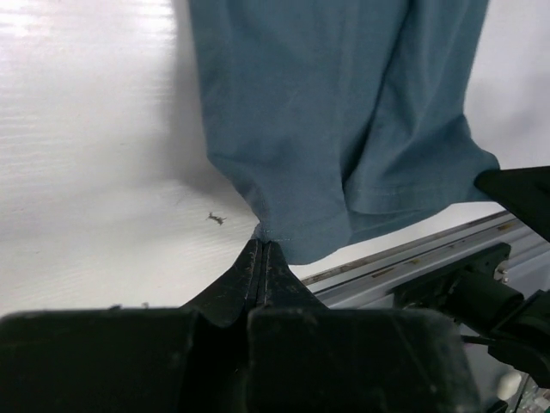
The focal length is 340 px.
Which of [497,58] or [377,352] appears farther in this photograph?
[497,58]

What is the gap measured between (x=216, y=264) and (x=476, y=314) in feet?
0.94

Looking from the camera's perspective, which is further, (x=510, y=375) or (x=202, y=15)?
(x=510, y=375)

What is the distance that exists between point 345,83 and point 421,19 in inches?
2.77

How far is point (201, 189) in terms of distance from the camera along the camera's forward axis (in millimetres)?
210

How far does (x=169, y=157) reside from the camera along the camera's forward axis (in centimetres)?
19.3

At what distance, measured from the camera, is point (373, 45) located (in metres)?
0.23

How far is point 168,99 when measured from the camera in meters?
0.18

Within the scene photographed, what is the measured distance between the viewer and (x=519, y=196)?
9.08 inches

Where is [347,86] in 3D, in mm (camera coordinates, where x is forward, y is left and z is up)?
(229, -48, 85)

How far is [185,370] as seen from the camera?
0.04 meters

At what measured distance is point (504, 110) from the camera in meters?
0.33

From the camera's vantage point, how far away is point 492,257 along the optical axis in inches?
16.30

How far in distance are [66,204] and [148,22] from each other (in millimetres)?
102

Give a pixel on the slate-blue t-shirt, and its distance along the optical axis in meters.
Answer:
[334, 103], 0.229 meters

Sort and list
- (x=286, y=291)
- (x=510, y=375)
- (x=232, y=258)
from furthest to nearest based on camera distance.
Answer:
(x=510, y=375) > (x=232, y=258) > (x=286, y=291)

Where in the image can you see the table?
(87, 130)

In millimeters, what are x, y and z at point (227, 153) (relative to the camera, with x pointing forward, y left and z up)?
(199, 30, 34)

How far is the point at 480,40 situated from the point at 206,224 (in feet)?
0.89
